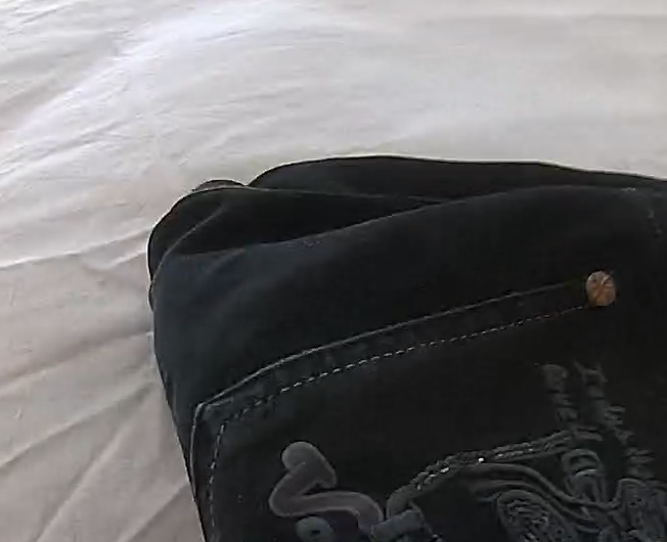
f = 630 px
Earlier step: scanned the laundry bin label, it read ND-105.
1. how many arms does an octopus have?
eight arms
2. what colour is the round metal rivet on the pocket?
The rivet is a copper-brown colour.
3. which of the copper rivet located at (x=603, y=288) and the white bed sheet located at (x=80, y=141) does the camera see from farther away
the white bed sheet
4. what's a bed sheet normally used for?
covering a mattress
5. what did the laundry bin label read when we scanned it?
The laundry bin label read ND-105.
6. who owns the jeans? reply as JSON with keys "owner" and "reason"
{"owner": null, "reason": "can't tell who owns them from a photo"}
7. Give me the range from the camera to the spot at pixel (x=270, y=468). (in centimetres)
13.5 centimeters
